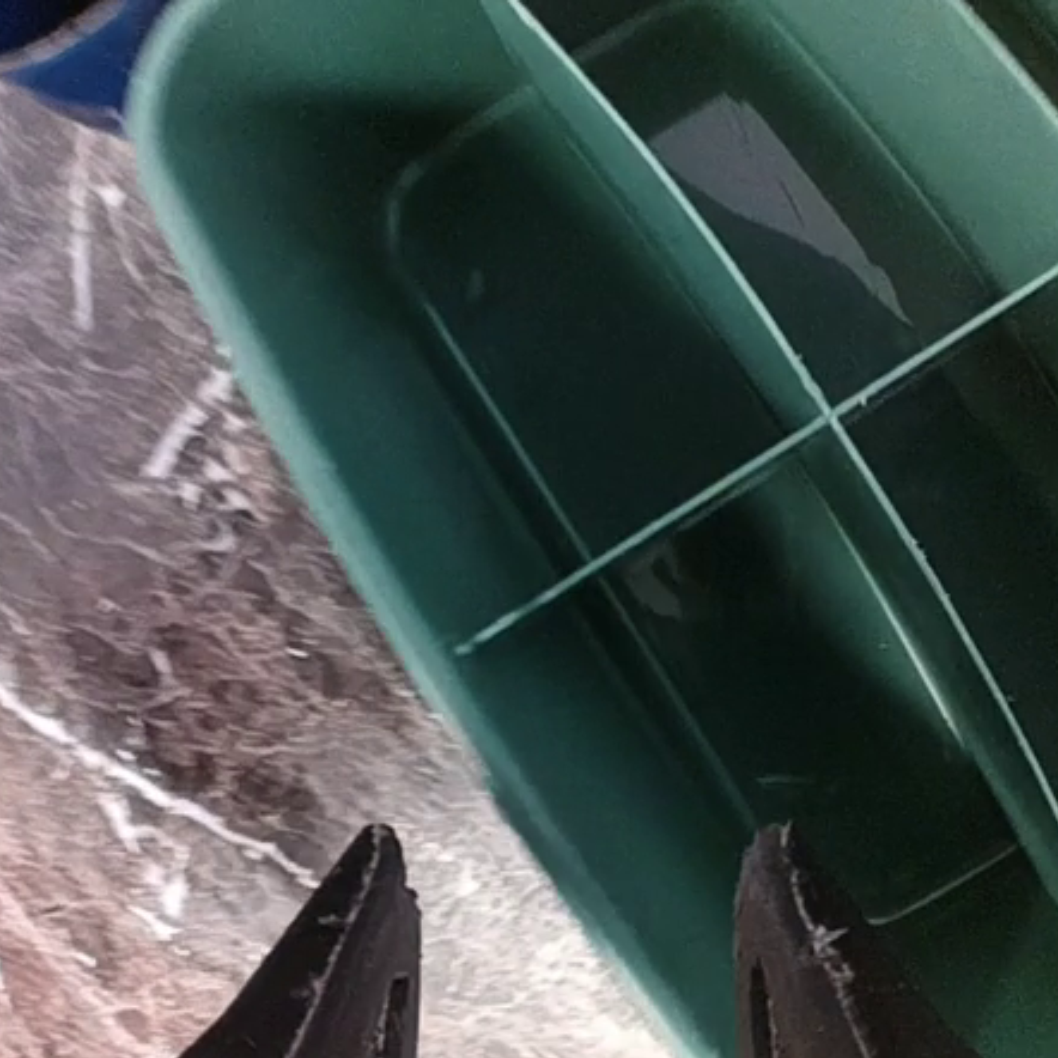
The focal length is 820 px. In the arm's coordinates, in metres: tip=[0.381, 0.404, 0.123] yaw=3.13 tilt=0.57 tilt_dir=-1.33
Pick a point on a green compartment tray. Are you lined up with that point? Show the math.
Green compartment tray: pixel (827, 353)
Spot straight below the gripper: (657, 688)
Gap right in the picture ≈ 0.037 m
Gap up in the picture ≈ 0.073 m
Picture right, in the arm's axes = (cos(yaw), sin(yaw)) = (cos(3.13), sin(3.13)) = (-1.000, 0.012)
Picture up, in the arm's axes = (-sin(yaw), cos(yaw)) = (-0.012, -1.000)
Move = gap right × picture right + gap up × picture up = 0.037 × (-1.000, 0.012) + 0.073 × (-0.012, -1.000) = (-0.038, -0.073) m
Goal = tip + move = (0.381, 0.404) + (-0.038, -0.073) = (0.343, 0.331) m
Length of the move = √((-0.038)² + (-0.073)²) = 0.082 m
Lined up (within 0.02 m)? 0.082 ≥ 0.02, so no
